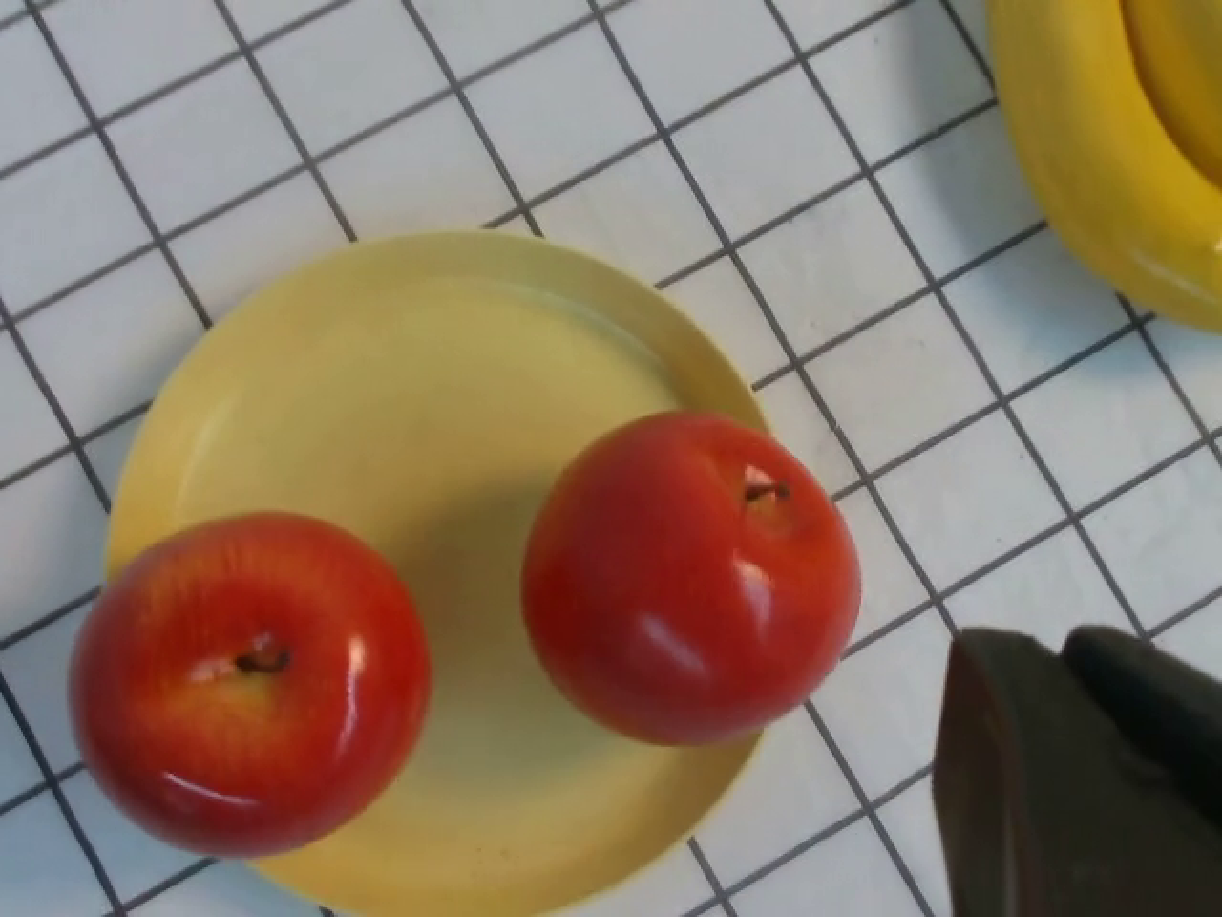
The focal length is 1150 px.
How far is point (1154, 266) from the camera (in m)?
0.31
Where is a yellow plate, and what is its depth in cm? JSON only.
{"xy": [405, 390], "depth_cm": 33.8}
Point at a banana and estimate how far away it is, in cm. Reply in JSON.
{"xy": [1121, 195], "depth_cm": 31.1}
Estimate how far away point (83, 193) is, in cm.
34.3
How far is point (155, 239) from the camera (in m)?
0.34
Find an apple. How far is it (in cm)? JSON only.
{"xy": [252, 679], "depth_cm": 25.6}
